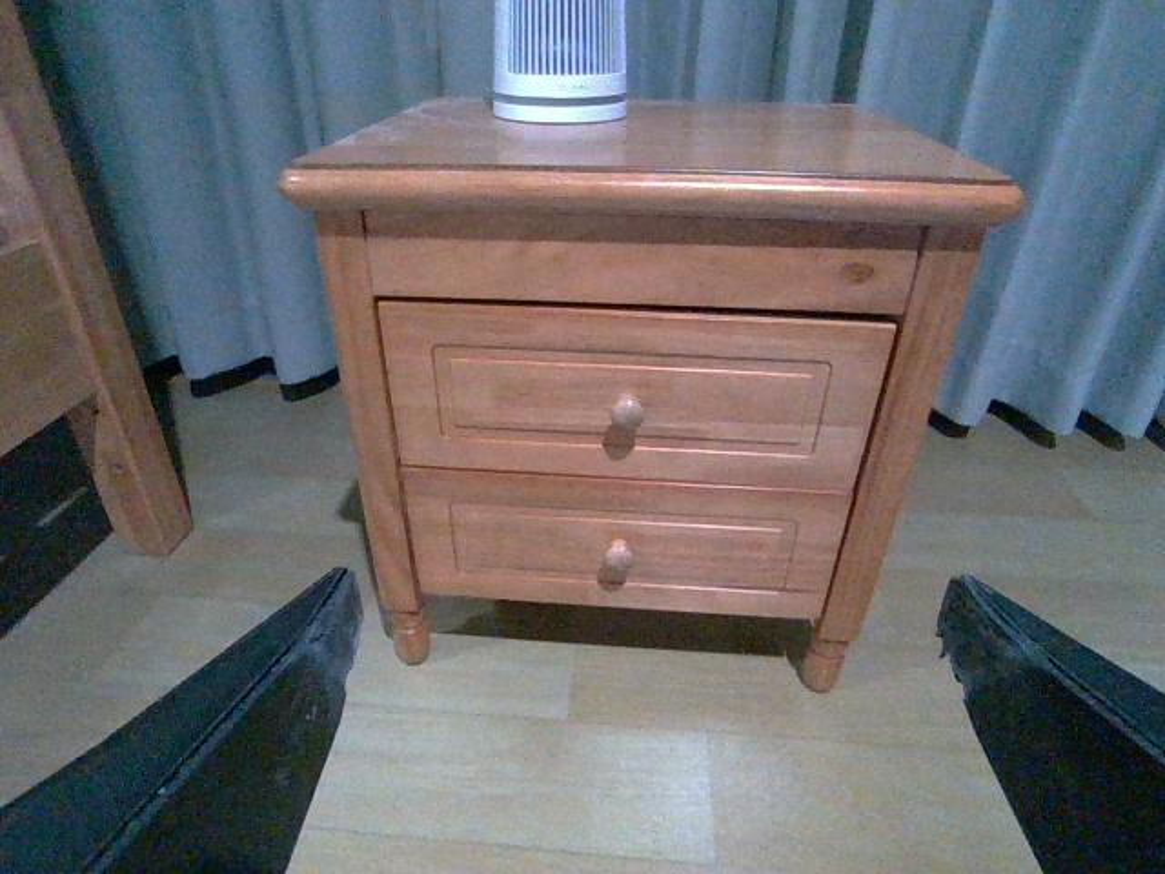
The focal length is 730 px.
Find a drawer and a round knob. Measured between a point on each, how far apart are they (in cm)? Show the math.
Drawer: at (523, 390), depth: about 50.9 cm
Round knob: at (628, 410), depth: about 50.8 cm
Difference across the image: about 7.5 cm
Depth difference = 50.9 - 50.8 = 0.1 cm
Distance = sqrt(difference across the image^2 + depth difference^2) = sqrt(7.5^2 + 0.1^2) = 7.5 cm
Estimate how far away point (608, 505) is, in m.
0.559
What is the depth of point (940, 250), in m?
0.430
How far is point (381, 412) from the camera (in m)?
0.529
